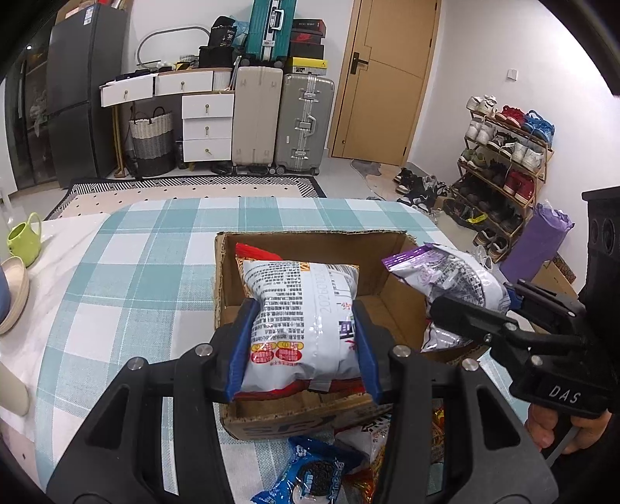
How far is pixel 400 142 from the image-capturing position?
114.79 inches

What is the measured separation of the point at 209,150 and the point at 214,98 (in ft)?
1.624

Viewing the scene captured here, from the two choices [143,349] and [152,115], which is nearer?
[143,349]

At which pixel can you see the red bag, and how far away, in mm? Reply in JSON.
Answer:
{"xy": [302, 310], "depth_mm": 111}

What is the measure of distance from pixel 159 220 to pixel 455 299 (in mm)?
563

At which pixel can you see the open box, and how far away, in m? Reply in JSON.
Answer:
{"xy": [391, 306], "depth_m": 0.316}

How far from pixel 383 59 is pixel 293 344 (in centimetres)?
327.0

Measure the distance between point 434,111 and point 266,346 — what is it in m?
3.579

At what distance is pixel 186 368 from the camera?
0.203 ft

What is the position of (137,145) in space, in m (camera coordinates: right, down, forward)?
(-1.628, -0.943, 1.741)

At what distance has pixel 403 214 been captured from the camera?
708mm

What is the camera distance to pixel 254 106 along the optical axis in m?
1.768

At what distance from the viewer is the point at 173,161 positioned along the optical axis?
2001 mm

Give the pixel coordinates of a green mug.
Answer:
(25, 239)

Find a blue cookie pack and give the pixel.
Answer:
[314, 473]

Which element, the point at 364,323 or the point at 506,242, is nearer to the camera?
the point at 364,323

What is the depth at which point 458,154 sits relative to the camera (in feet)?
7.438

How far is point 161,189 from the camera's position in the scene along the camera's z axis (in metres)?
1.762

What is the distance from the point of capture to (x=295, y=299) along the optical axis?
0.115m

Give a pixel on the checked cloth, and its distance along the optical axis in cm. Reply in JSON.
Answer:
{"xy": [135, 271], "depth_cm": 35.1}

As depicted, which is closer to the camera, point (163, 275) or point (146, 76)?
point (163, 275)

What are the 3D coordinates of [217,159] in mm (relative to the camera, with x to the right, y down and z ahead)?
(-827, -786, 2033)
